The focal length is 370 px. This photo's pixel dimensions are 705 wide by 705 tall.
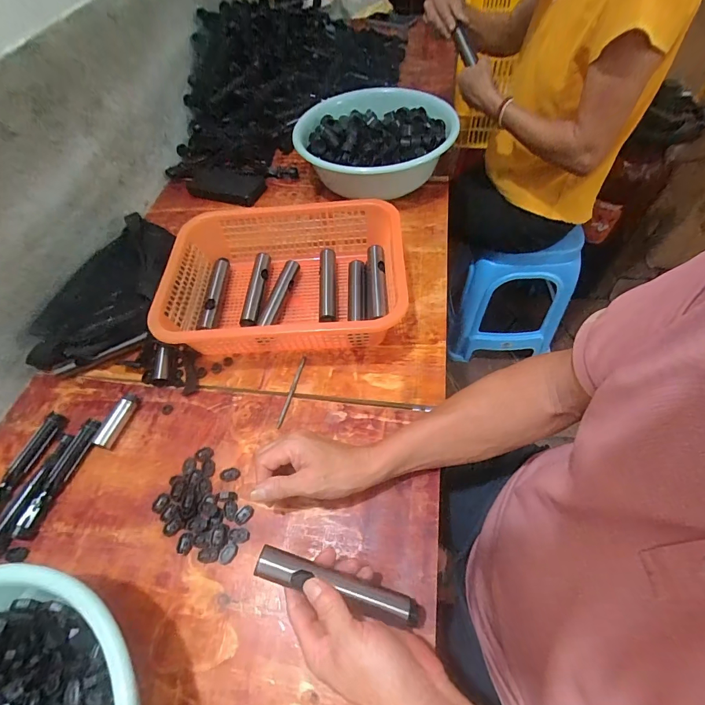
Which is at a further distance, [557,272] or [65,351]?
[557,272]

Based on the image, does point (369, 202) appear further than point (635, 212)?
No

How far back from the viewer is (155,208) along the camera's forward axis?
71.2 cm

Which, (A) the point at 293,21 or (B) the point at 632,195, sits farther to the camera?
(B) the point at 632,195

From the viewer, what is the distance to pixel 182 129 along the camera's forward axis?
735mm

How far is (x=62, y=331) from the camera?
499 mm

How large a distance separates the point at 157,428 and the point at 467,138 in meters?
0.964

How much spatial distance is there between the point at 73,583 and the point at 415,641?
11.45 inches

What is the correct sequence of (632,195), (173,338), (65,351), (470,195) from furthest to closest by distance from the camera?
(632,195) → (470,195) → (65,351) → (173,338)

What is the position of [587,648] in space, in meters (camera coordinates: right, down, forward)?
(0.162, 0.203, 0.256)

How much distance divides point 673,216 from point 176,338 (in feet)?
4.622

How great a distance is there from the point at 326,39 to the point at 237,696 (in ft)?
3.083

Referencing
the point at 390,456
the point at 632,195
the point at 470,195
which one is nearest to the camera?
the point at 390,456

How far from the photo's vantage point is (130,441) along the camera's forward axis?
0.492m

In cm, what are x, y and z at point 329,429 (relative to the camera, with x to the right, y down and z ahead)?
(-2.9, 9.8, 47.8)

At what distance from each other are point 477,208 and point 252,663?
0.914 m

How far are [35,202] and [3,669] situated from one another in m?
0.549

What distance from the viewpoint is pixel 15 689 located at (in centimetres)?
32.8

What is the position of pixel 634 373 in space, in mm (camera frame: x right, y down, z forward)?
(212, 15, 281)

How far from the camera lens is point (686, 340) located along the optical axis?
0.796ft

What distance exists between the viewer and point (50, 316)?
19.57 inches

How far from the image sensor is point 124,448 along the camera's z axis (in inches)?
19.20

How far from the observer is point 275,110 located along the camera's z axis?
720 mm
